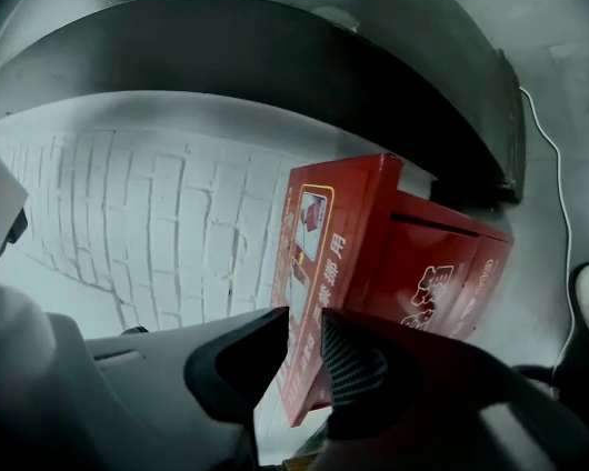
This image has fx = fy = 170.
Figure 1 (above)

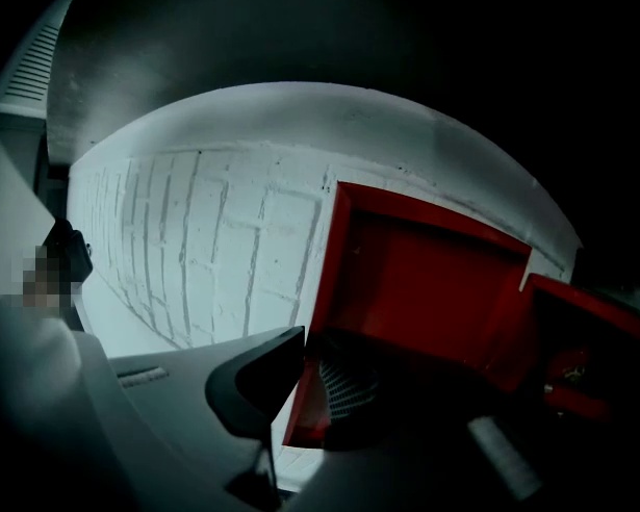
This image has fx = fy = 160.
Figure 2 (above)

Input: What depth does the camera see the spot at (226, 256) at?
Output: approximately 18.4 cm
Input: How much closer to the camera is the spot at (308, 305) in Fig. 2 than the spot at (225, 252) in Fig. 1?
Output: 16.3 cm
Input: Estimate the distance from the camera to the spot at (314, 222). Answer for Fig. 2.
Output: approximately 15.8 cm
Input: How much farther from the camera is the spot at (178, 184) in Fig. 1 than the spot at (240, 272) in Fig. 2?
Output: 9.3 cm
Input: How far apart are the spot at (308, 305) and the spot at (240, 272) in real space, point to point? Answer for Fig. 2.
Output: approximately 9.4 cm
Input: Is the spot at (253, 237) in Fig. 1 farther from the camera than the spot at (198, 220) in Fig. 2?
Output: yes
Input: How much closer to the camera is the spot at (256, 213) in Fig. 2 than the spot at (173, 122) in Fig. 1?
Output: 7.3 cm
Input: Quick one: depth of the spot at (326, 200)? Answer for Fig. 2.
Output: approximately 15.2 cm
